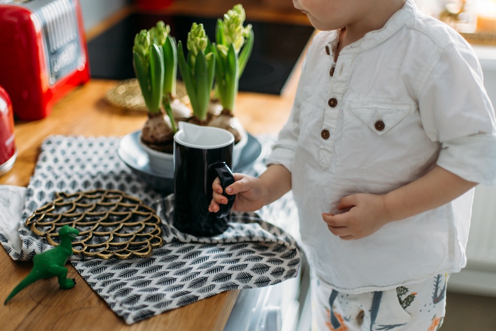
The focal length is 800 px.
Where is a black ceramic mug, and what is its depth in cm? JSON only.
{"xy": [200, 176], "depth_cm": 109.2}
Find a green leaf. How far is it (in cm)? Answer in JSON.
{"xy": [187, 76], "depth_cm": 122.9}
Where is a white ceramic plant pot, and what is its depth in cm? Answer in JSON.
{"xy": [168, 159], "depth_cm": 121.8}
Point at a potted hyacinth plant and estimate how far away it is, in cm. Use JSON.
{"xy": [230, 67], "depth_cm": 124.7}
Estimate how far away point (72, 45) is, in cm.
155.5
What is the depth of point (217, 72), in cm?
126.6
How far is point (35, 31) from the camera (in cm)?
138.6
